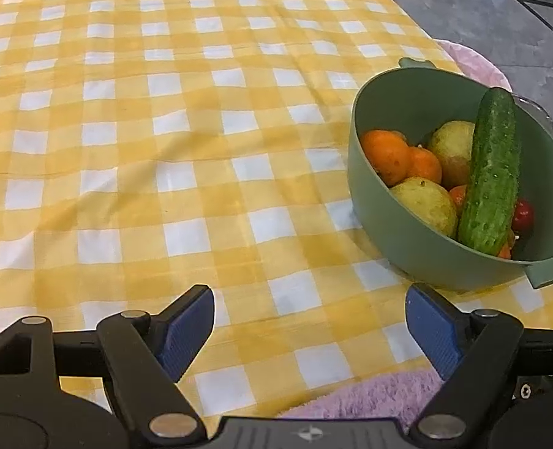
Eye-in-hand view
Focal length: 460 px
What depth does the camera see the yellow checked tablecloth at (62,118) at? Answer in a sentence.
The photo places the yellow checked tablecloth at (62,118) at a depth of 35.8 centimetres.
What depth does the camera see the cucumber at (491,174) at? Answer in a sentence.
The photo places the cucumber at (491,174) at a depth of 28.7 centimetres.
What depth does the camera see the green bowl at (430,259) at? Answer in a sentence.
The photo places the green bowl at (430,259) at a depth of 27.6 centimetres.
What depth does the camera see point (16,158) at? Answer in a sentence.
The photo places point (16,158) at a depth of 32.4 centimetres.
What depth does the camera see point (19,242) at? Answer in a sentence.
The photo places point (19,242) at a depth of 28.4 centimetres.
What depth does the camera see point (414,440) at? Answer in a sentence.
The photo places point (414,440) at a depth of 6.0 centimetres.
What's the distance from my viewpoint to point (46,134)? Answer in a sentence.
The z-distance from the camera to point (46,134) is 34.4 centimetres.
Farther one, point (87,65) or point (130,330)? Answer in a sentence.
Depth comparison of point (87,65) and point (130,330): the farther is point (87,65).
